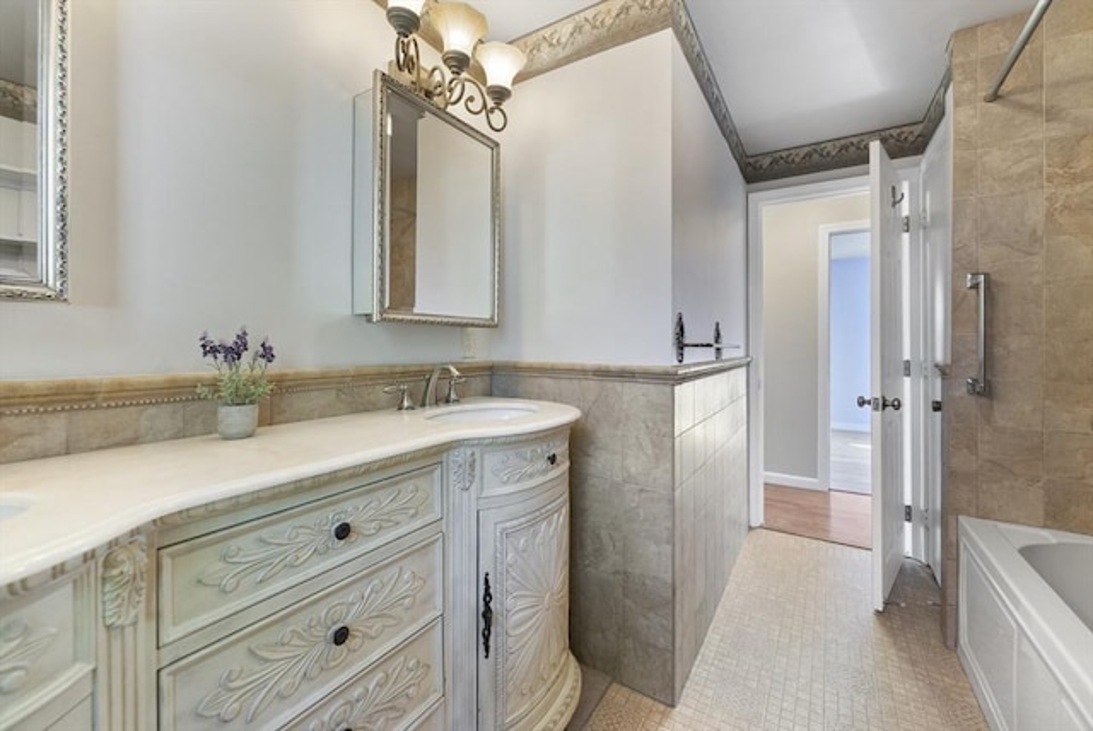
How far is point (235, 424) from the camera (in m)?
1.02
